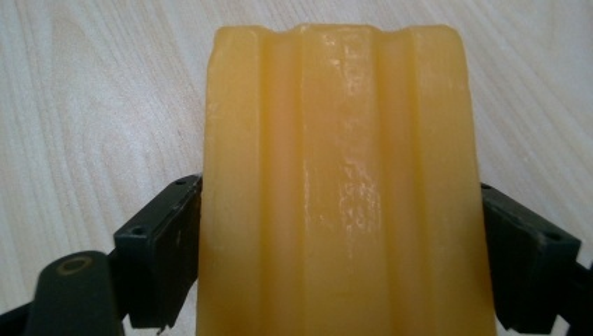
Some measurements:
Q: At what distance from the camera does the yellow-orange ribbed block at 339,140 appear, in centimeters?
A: 7.4 cm
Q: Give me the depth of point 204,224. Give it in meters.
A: 0.075 m
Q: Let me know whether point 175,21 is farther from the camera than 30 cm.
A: No
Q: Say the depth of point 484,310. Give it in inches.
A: 2.8 in
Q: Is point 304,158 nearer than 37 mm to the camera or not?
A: No
